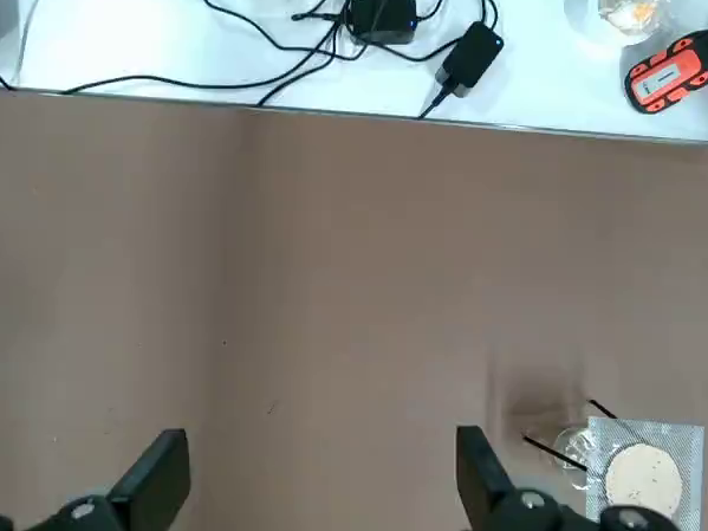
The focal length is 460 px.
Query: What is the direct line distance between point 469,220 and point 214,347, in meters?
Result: 0.364 meters
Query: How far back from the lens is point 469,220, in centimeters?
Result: 60.2 centimeters
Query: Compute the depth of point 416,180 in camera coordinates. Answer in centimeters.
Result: 60.1 centimeters
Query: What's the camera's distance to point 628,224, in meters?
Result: 0.620 meters
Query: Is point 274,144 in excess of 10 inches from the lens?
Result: yes
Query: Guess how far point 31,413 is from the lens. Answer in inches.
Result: 21.1 inches
